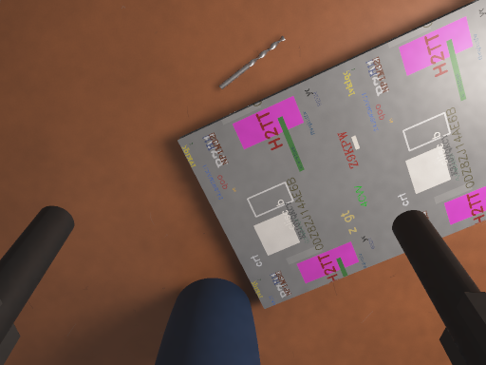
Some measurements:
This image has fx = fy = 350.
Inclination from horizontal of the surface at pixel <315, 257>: 0 degrees
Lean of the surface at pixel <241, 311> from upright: 3 degrees
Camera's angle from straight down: 17 degrees
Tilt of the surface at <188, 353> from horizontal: 90 degrees
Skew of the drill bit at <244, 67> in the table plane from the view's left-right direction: 37 degrees
